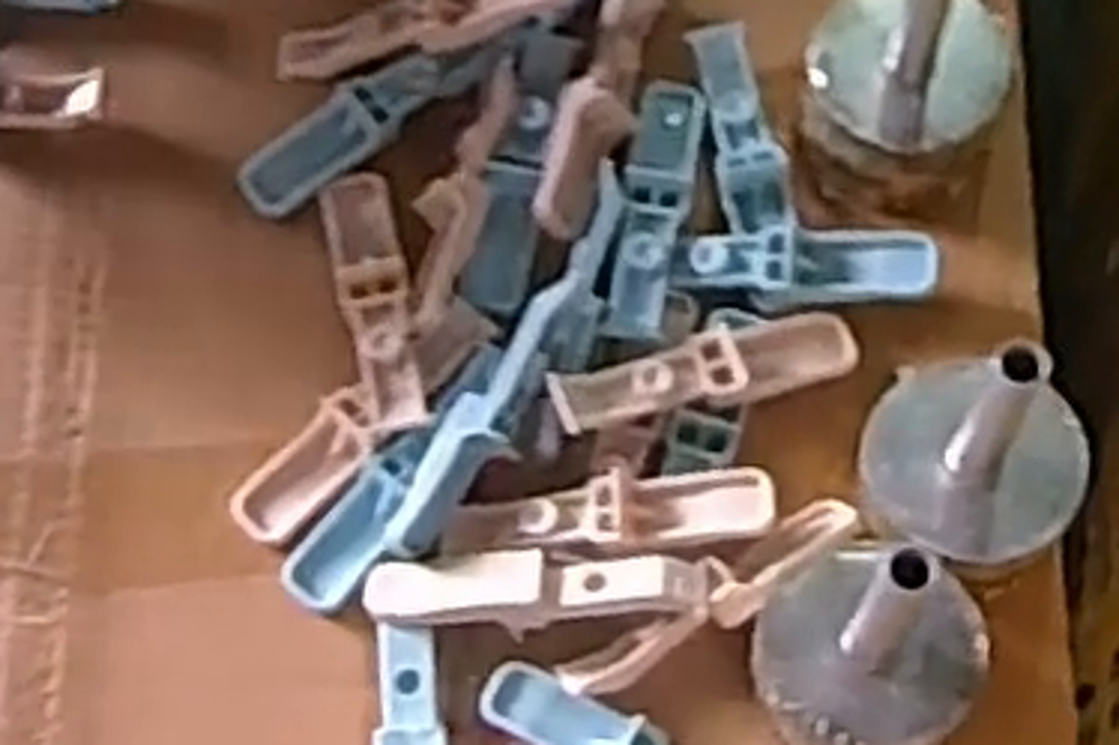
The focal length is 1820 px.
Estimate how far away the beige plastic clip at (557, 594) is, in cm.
52.6
